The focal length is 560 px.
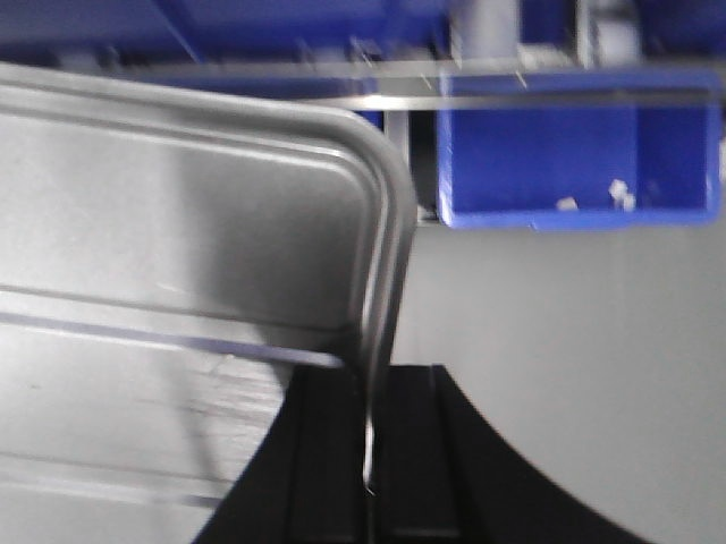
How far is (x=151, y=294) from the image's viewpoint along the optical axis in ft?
0.411

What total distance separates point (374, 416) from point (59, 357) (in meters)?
0.082

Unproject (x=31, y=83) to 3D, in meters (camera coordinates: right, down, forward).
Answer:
(-0.067, -0.035, 0.115)

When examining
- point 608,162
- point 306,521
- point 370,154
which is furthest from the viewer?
point 608,162

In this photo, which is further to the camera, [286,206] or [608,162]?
[608,162]

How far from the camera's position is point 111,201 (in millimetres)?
122

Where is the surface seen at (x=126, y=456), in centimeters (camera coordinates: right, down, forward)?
(-5.9, 5.1, 14.2)

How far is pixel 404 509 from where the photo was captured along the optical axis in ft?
0.249

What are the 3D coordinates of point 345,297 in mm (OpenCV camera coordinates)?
(-4, 10, 122)

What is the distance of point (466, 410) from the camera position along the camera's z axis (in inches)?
3.63

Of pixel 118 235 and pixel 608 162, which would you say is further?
pixel 608 162

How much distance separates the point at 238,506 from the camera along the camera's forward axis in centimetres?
7.1

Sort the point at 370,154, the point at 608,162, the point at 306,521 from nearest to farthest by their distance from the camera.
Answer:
the point at 306,521
the point at 370,154
the point at 608,162

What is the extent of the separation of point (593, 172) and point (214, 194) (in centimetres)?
85.9

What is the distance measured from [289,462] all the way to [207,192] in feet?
0.207

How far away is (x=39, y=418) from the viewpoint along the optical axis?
0.458ft

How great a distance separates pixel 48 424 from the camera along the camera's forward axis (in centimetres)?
14.0

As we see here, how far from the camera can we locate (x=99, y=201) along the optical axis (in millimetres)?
123

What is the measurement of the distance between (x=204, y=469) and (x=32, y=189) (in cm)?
7.8

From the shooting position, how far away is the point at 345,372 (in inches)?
4.25

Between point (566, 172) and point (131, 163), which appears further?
point (566, 172)

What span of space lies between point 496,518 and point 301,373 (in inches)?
1.98

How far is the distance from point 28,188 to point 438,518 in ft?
0.353
